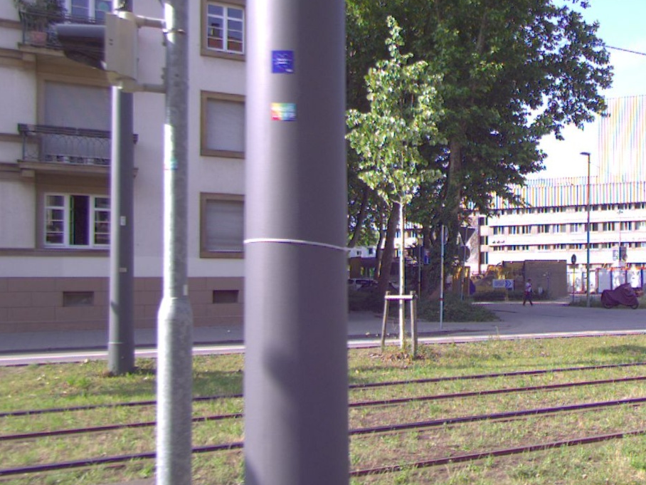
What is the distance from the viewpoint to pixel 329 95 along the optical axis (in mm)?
2371

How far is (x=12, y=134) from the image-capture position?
22368 millimetres

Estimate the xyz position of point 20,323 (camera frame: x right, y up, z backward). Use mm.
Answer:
(-8444, -2278, -22269)

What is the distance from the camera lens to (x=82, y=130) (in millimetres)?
22214

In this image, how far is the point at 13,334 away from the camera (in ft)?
69.8

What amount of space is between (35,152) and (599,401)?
62.2ft

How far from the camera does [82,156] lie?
23.2 m

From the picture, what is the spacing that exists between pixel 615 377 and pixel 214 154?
16.9 m

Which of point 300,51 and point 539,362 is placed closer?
point 300,51

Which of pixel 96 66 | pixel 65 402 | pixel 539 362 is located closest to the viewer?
pixel 96 66

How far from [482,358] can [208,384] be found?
4.98m

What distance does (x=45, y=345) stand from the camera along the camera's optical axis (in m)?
18.3

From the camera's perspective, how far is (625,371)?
10.2m

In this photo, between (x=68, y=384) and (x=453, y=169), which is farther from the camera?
(x=453, y=169)

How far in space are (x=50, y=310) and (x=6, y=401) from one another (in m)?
12.8

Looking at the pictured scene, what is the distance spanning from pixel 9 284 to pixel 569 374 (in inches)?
680

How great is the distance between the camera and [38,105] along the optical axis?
22789 millimetres

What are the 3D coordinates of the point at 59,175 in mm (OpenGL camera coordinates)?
(-7525, 1869, -22717)

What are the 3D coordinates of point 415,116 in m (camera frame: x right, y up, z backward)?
(1.77, 2.26, -13.10)

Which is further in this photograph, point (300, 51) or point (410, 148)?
point (410, 148)

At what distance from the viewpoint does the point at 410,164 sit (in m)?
12.9

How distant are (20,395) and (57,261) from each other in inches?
499

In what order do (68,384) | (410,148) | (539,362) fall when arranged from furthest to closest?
(410,148)
(539,362)
(68,384)
